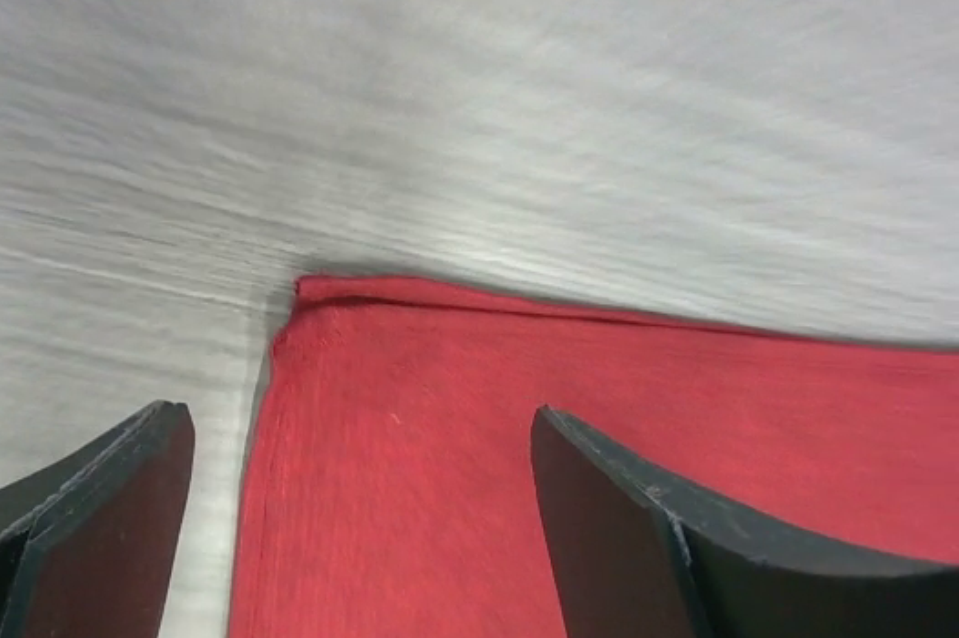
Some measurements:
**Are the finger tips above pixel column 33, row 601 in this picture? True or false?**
True

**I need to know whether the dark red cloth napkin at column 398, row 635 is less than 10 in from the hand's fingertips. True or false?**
True

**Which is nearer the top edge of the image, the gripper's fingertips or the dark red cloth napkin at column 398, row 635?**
The gripper's fingertips

